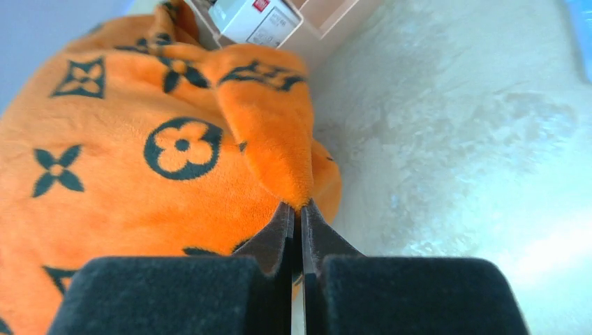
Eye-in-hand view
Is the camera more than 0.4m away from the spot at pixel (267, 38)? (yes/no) No.
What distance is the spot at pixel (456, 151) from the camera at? Maybe 30.8cm.
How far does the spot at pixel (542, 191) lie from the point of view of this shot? Maybe 28.0cm.
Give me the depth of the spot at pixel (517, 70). Roughly 28.4cm.
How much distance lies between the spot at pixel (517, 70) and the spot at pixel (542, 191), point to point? 11.6cm
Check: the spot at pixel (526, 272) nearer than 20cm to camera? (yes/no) No.
